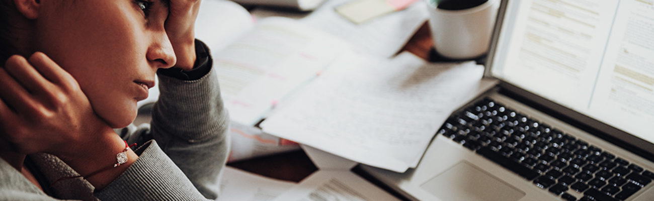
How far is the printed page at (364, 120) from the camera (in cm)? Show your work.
Endpoints: (261, 127), (494, 81)
True size ≈ 34.4 cm
Apparent size = sqrt((494 - 261)^2 + (127 - 81)^2) = 237 px
Focal length ≈ 490 px
Depth = focal length * true size / apparent size = 490 * 34.4 / 237 = 71.1 cm
